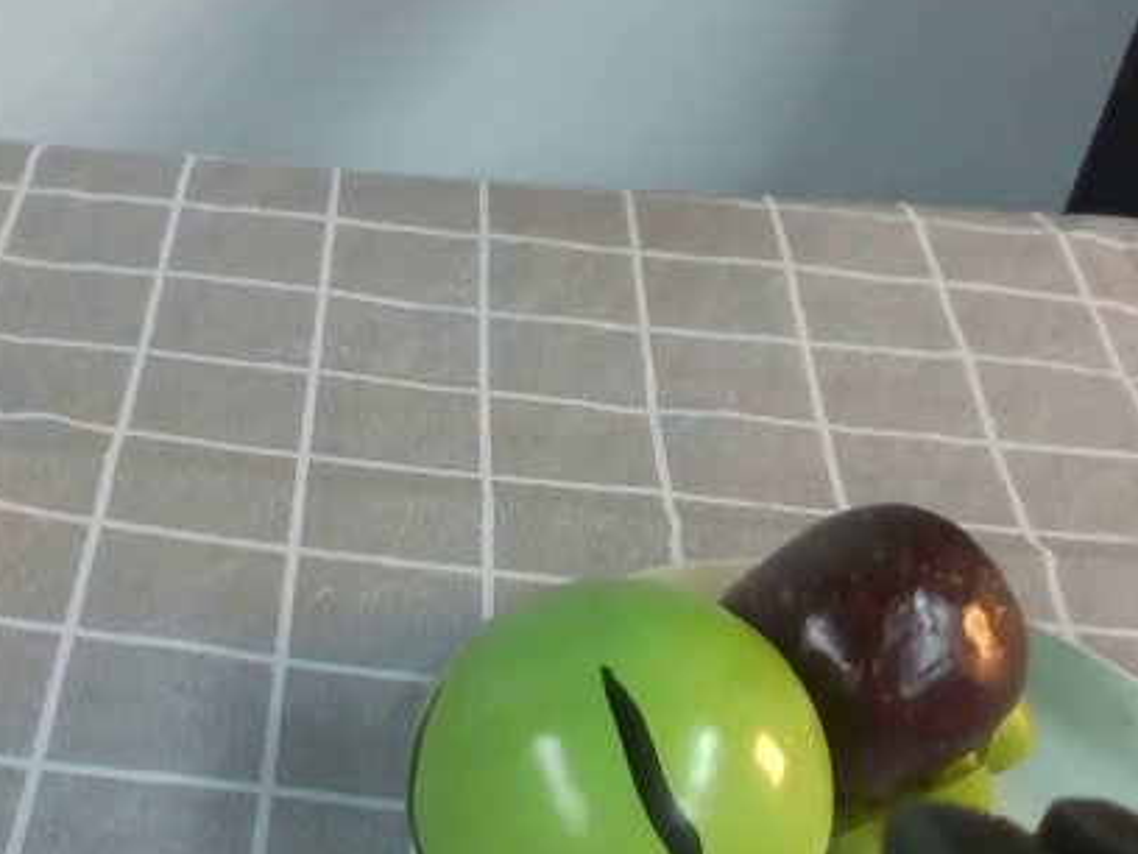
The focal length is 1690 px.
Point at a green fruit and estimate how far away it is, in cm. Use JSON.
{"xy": [620, 796], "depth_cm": 28.6}
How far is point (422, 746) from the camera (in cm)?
31.5
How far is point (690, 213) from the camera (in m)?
0.57
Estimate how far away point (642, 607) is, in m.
0.31
